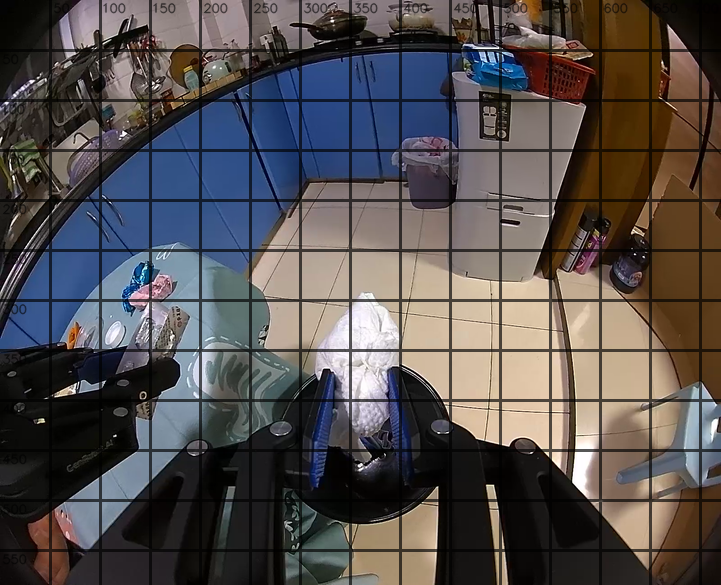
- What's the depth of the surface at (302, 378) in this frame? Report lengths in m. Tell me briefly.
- It's roughly 0.416 m from the lens.
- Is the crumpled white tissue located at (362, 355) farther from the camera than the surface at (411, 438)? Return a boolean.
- true
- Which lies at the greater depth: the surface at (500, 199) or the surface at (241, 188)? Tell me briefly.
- the surface at (241, 188)
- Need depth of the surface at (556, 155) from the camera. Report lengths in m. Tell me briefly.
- I'd say 0.510 m.
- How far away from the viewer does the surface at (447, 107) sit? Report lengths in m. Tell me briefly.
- 0.977 m.
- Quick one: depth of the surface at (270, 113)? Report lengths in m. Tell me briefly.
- That's 1.037 m.
